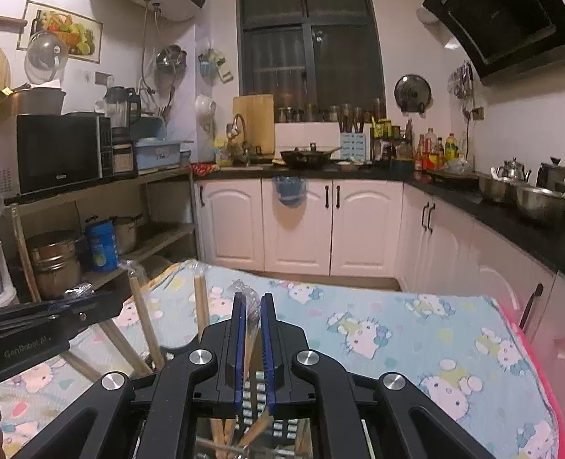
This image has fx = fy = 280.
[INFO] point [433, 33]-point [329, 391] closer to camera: Point [329, 391]
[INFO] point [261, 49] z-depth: 2.04 m
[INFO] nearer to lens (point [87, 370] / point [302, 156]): Point [87, 370]
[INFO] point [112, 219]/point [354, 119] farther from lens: Point [354, 119]
